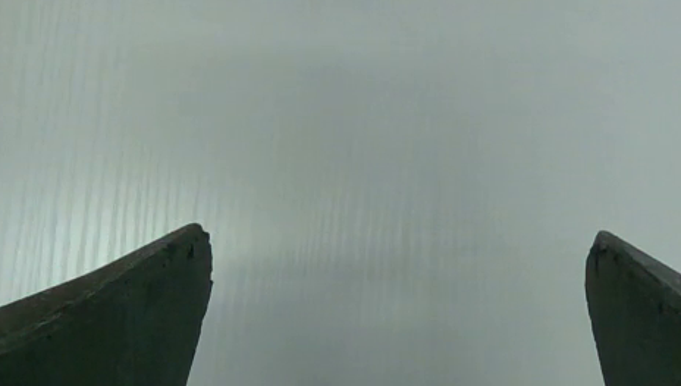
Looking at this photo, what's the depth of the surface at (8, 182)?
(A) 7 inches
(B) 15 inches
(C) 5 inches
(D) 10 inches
(D) 10 inches
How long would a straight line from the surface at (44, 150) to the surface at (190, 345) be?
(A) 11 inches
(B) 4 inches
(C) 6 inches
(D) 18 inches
(C) 6 inches
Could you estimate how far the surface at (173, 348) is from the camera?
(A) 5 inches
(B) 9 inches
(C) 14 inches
(A) 5 inches
